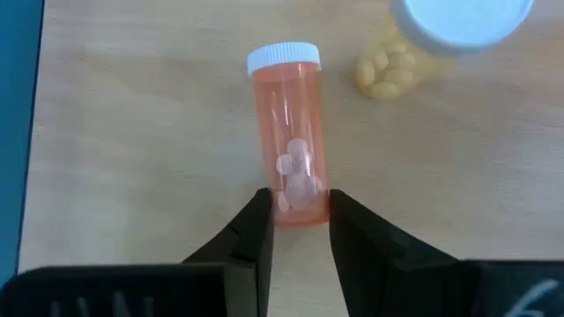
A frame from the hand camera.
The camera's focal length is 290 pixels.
the pinkish-orange bottle at (283, 64) grip opening: 2.3cm
the pinkish-orange bottle at (283, 64) longest dimension: 6.3cm
distance the yellow-filled bottle at (435, 31) to the pinkish-orange bottle at (283, 64): 5.1cm
